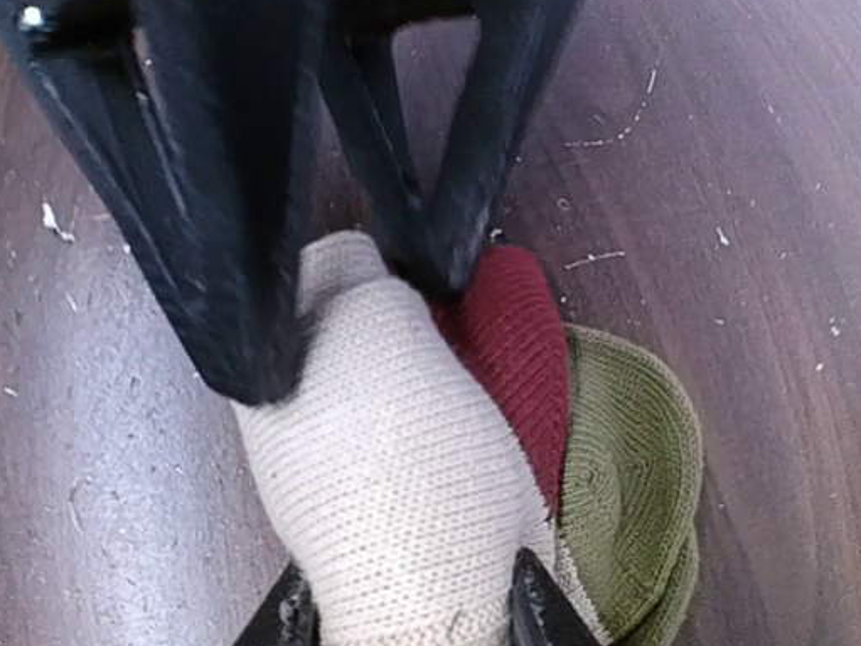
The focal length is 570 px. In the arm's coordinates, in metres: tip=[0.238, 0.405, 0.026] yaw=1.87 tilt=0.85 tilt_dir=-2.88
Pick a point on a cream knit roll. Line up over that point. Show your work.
Cream knit roll: pixel (403, 501)
Going straight down, the gripper lands at: (414, 579)
Error right in the image ≈ -0.002 m
Error up in the image ≈ 0.013 m
Image right, in the arm's axes = (cos(yaw), sin(yaw)) = (cos(1.87), sin(1.87)) = (-0.295, 0.956)
Image up, in the arm's axes = (-sin(yaw), cos(yaw)) = (-0.956, -0.295)
Move = error right × image right + error up × image up = -0.002 × (-0.295, 0.956) + 0.013 × (-0.956, -0.295) = (-0.012, -0.006) m
Target = tip + move = (0.238, 0.405) + (-0.012, -0.006) = (0.226, 0.399) m
Distance to move = √((-0.012)² + (-0.006)²) = 0.013 m
Lined up to begin with (within 0.02 m)? 0.013 < 0.02, so yes
